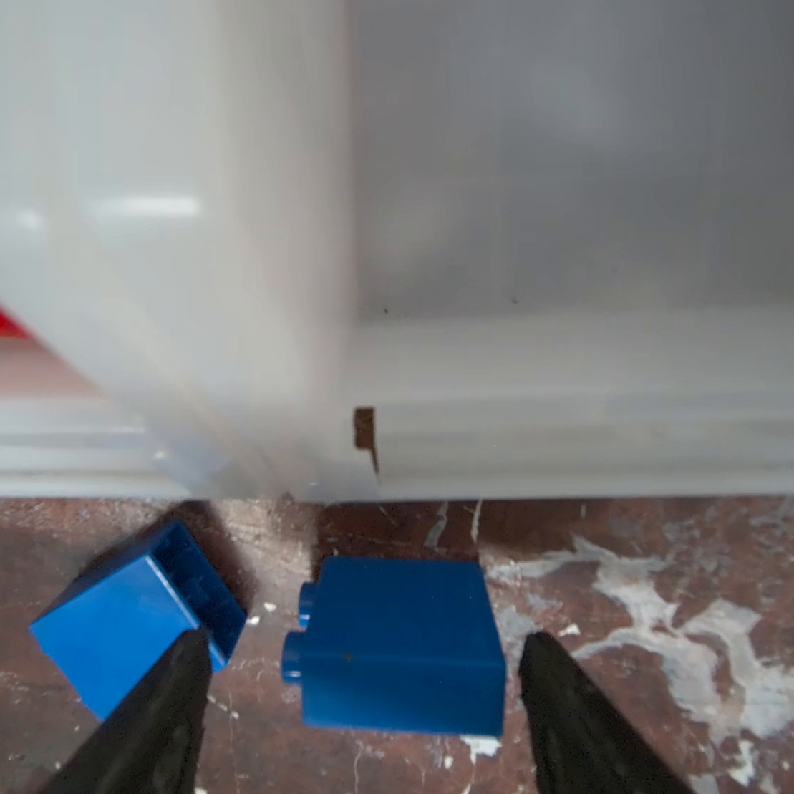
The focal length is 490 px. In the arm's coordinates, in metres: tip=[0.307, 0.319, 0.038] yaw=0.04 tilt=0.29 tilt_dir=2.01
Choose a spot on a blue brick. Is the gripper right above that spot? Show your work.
Blue brick: at (403, 659)
Where the gripper would land: (353, 653)
Offset right in the image ≈ 0.009 m
Offset up in the image ≈ 0.002 m
Image right, in the arm's axes = (cos(yaw), sin(yaw)) = (cos(0.04), sin(0.04)) = (0.999, 0.040)
Image up, in the arm's axes = (-sin(yaw), cos(yaw)) = (-0.040, 0.999)
Move = offset right × image right + offset up × image up = 0.009 × (0.999, 0.040) + 0.002 × (-0.040, 0.999) = (0.009, 0.002) m
Target = tip + move = (0.307, 0.319) + (0.009, 0.002) = (0.316, 0.321) m
Length of the move = √(0.009² + 0.002²) = 0.009 m
Lined up (within 0.02 m)? 0.009 < 0.02, so yes
